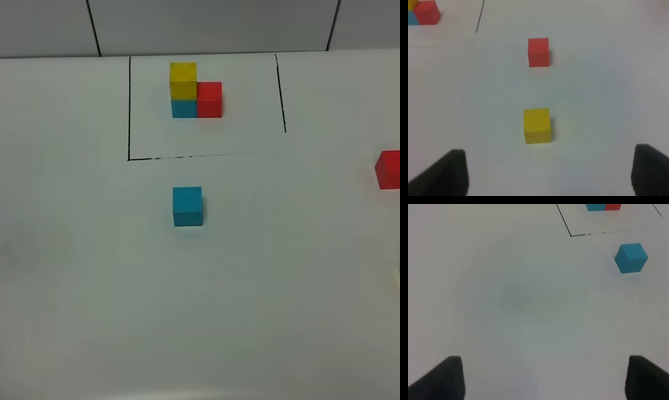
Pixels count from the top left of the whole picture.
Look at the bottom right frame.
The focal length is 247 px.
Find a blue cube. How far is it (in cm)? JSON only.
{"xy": [630, 257], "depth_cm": 44.4}
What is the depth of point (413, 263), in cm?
42.6
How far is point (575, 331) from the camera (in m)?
0.386
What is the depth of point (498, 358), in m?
0.348
